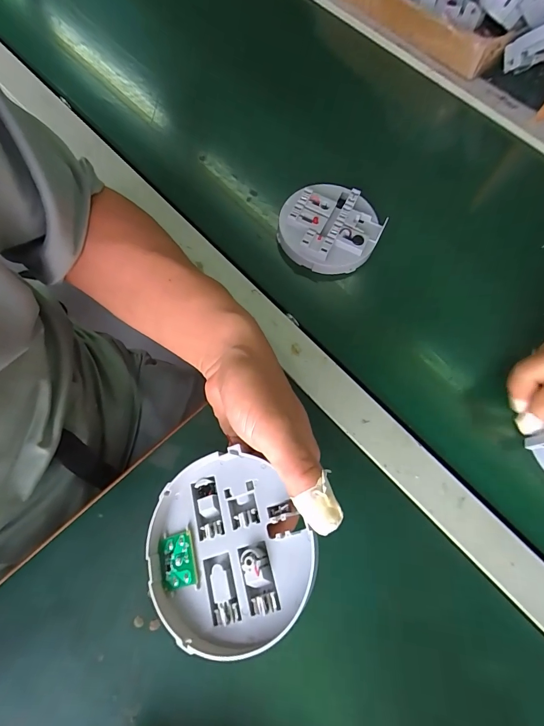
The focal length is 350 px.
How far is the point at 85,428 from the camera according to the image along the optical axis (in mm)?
358

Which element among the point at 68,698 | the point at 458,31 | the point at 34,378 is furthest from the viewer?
the point at 458,31

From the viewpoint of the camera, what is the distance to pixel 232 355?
234 millimetres

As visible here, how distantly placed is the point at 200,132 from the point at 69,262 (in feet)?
4.04

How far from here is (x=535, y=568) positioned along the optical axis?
274 millimetres

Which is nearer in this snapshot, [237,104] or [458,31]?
[458,31]

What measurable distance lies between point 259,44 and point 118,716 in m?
1.07

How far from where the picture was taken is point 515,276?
0.55m

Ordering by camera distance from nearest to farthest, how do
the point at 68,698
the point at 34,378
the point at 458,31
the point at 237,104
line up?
the point at 68,698 → the point at 34,378 → the point at 458,31 → the point at 237,104

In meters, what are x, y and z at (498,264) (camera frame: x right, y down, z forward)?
(0.349, -0.152, 0.546)

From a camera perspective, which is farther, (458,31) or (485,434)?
(485,434)

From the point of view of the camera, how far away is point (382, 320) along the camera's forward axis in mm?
687

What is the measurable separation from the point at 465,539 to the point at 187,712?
0.773 ft

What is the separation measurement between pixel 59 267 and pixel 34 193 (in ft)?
0.21

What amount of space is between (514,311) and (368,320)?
0.782ft

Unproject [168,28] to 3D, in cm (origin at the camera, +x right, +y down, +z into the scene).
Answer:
(-27.5, -89.0, 94.5)

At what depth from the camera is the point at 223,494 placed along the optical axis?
22.9cm

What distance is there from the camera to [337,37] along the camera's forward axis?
57.4 cm

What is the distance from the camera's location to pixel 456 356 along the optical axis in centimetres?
66.8

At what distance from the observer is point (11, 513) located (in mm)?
299

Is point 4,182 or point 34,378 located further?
point 34,378

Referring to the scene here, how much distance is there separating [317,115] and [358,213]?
24.92 inches

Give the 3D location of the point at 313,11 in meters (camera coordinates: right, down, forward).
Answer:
(0.066, -0.556, 0.562)
